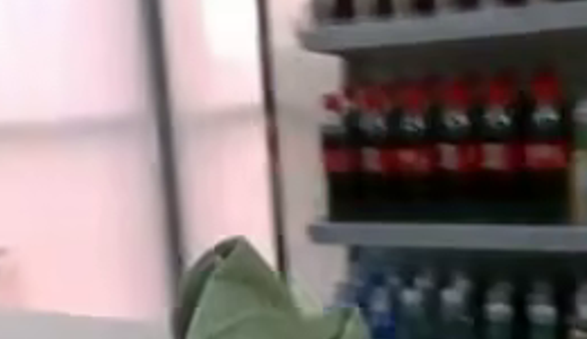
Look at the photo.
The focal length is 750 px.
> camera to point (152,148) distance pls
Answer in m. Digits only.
2.21
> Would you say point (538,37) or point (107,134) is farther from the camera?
point (107,134)
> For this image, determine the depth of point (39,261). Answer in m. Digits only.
2.46
